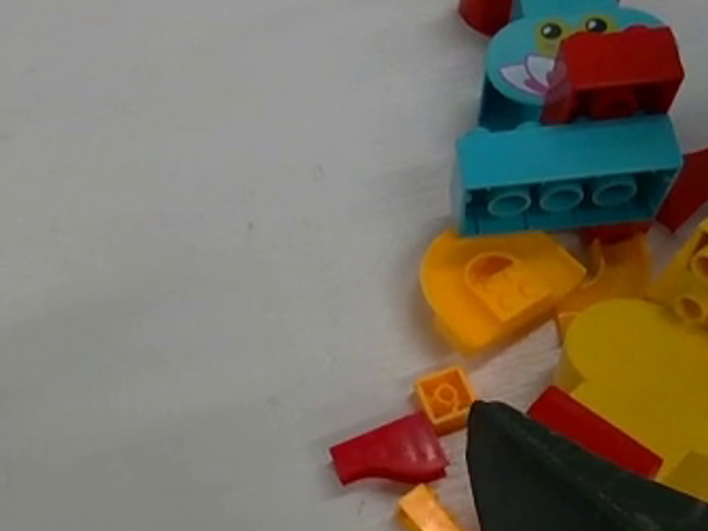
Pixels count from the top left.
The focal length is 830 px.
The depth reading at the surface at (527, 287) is 26.4 centimeters.
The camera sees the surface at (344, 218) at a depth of 30.3 centimeters.
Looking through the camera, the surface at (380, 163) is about 31.3 centimeters away.
